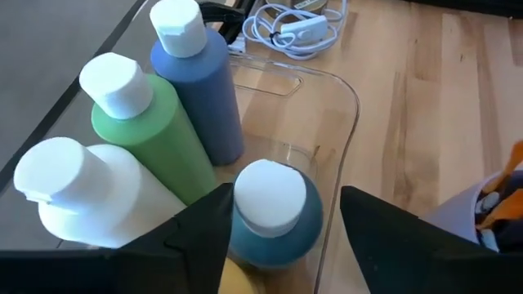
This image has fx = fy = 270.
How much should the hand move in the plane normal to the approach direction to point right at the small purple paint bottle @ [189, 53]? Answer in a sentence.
It's 54 mm left and 56 mm up in the gripper's frame.
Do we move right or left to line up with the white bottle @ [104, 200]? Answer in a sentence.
Pretty sure it's left.
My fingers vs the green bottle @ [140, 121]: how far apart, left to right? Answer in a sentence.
It's 76 mm left.
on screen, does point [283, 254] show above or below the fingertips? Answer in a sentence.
In the 2D image, point [283, 254] is below the fingertips.
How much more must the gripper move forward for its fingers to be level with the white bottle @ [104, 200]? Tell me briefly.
9 mm along the approach axis.
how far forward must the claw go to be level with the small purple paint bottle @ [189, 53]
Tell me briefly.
70 mm in the pointing direction.
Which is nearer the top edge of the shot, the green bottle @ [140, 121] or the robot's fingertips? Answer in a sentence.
The green bottle @ [140, 121] is nearer the top of the shot than the robot's fingertips.
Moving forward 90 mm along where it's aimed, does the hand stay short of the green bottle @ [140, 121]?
nope
